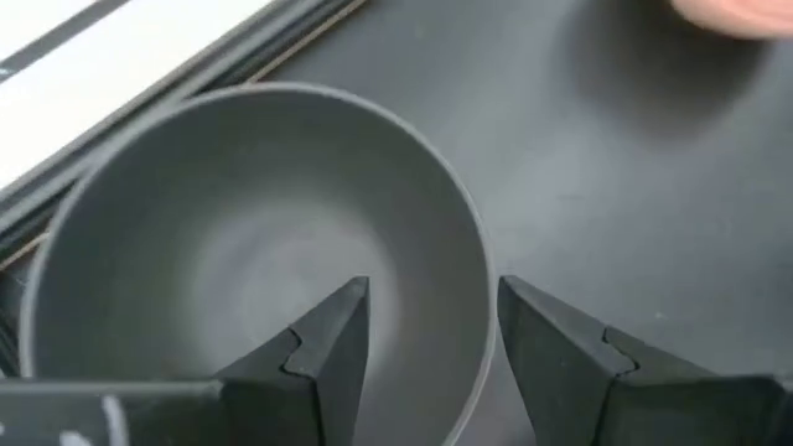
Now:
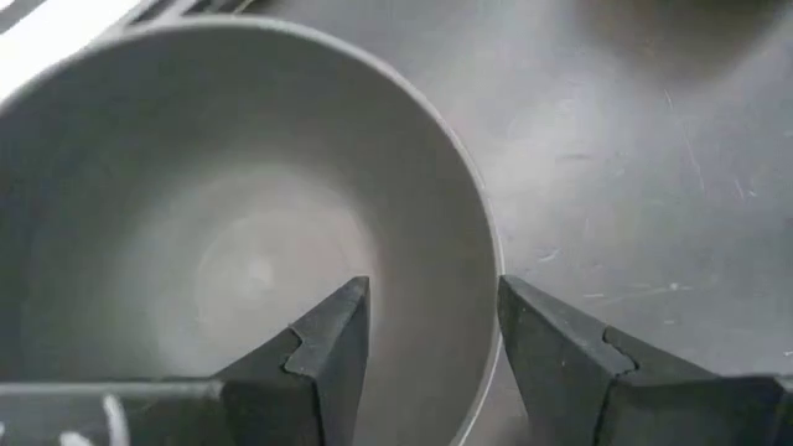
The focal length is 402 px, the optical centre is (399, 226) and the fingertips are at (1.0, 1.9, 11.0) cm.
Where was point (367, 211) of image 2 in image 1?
[384, 237]
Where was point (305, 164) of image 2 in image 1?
[333, 194]
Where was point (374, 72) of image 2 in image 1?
[387, 124]
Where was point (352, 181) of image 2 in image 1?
[368, 210]
